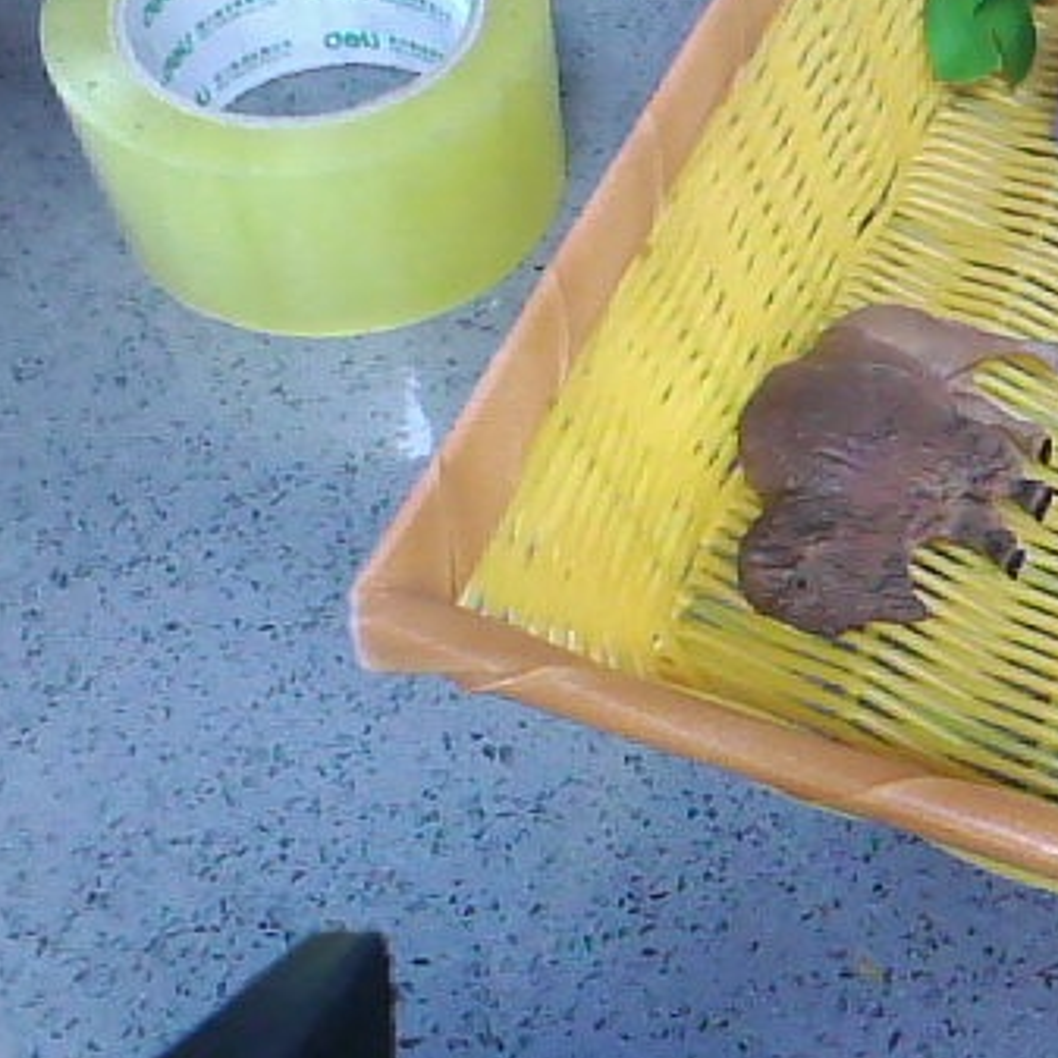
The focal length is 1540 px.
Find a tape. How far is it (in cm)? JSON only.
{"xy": [343, 218], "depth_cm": 33.0}
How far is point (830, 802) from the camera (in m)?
0.22
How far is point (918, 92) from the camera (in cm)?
37.3
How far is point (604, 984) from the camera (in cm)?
27.9
